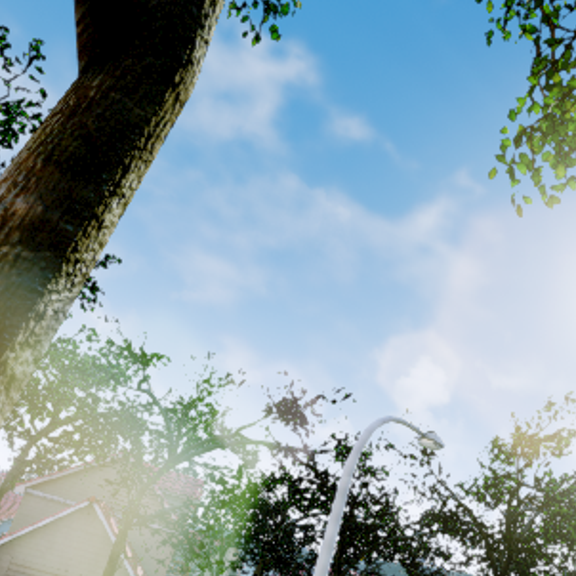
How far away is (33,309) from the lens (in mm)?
4919

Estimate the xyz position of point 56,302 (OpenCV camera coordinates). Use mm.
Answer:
(-1807, 187, 5153)

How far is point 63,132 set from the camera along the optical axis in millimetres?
5489

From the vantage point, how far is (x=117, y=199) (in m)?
5.63

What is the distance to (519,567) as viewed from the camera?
33803 mm

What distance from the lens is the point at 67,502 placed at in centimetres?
3149

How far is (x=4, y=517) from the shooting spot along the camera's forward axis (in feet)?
210

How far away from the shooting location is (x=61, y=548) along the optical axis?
1030 inches

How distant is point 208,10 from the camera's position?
21.5 ft

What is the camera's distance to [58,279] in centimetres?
512
